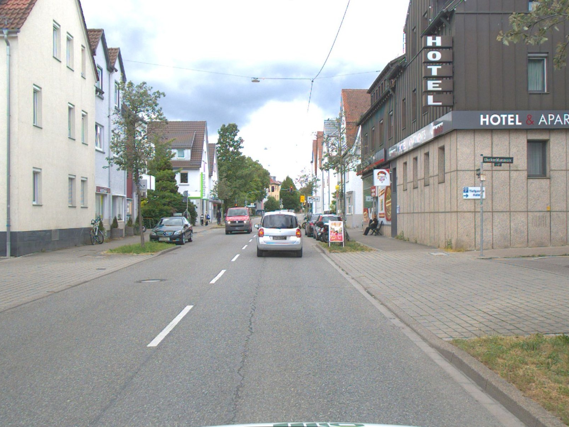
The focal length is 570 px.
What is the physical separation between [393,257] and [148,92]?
511 inches

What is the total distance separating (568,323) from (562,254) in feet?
40.2

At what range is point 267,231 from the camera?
65.5 ft

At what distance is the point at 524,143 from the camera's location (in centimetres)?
2062

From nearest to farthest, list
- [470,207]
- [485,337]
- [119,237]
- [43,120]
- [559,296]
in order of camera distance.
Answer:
[485,337], [559,296], [470,207], [43,120], [119,237]

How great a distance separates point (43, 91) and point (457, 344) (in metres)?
20.5

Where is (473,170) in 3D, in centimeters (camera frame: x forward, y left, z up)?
(2063, -680, 146)

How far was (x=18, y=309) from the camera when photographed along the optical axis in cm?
1003

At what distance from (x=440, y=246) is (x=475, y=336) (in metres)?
16.3

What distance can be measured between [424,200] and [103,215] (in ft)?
56.8

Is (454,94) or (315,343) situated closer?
(315,343)

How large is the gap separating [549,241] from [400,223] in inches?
403

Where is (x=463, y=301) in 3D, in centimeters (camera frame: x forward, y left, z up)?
(982, -307, -144)

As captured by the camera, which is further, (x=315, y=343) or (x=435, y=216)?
(x=435, y=216)

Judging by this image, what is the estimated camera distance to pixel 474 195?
20612mm

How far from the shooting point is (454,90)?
20.8m

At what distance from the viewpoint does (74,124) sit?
86.0ft

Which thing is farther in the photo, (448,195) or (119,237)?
(119,237)

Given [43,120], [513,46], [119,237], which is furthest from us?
[119,237]

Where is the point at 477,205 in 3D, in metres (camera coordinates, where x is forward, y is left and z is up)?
(20.62, -6.96, 0.27)

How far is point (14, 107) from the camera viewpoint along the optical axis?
804 inches

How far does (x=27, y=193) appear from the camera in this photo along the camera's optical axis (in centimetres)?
2106

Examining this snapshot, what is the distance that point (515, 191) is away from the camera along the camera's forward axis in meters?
20.6
